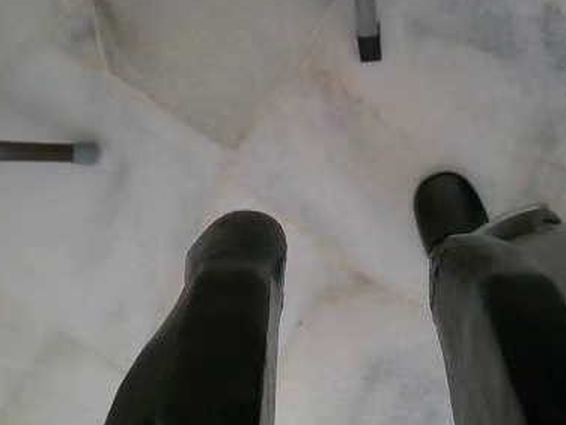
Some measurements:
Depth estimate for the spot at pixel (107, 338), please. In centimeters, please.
roughly 72.7 centimeters

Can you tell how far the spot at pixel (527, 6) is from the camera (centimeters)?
roughly 60.3 centimeters

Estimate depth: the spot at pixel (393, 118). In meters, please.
roughly 0.637 meters

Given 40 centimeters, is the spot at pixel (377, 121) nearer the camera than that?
no

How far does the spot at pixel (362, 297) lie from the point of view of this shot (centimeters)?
roughly 66.3 centimeters

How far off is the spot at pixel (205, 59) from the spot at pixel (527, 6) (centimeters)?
roughly 34.0 centimeters

